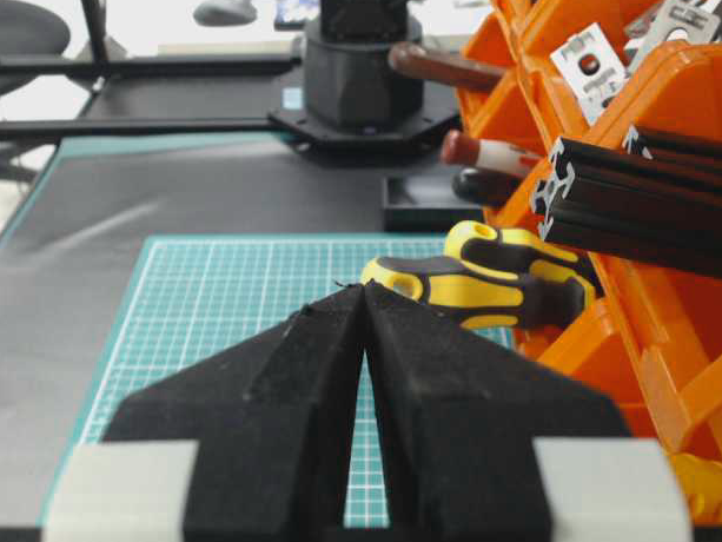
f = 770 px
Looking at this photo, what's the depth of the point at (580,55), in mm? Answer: The point at (580,55) sits about 288 mm away.
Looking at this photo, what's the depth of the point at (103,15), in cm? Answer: 89.5 cm, roughly.
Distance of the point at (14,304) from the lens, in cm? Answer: 58.2 cm, roughly.
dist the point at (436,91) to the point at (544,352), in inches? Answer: About 21.7 in.
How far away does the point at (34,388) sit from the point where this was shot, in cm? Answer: About 51.5 cm.
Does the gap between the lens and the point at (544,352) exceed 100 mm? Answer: yes
